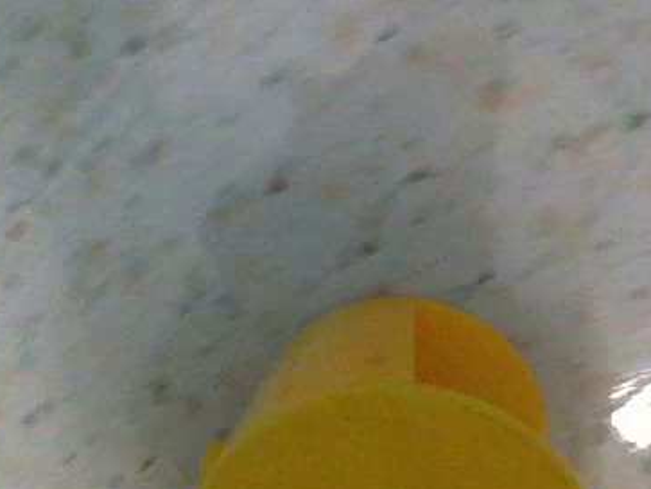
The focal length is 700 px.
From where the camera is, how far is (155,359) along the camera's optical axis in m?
0.10

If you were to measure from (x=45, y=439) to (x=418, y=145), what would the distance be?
65mm

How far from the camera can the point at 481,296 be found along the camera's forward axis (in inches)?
3.51

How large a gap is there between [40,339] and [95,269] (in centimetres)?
1.3

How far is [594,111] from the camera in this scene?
0.08 metres

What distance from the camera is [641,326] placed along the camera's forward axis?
8.8cm

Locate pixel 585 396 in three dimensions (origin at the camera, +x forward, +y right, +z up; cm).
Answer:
(9.0, 3.4, -2.0)

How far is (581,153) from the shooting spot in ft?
0.28

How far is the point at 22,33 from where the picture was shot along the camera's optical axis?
89 mm

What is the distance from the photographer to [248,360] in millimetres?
93

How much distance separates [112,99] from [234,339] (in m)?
0.03

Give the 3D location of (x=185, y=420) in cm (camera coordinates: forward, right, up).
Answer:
(9.6, -1.9, -2.4)

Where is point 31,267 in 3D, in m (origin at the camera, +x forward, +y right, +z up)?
(0.094, -0.039, -0.003)

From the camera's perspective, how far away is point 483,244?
0.09m

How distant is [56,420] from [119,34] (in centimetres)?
5.2

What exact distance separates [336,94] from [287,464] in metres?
0.05

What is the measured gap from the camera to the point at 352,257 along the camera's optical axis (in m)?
0.09

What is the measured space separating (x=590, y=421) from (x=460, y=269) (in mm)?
27
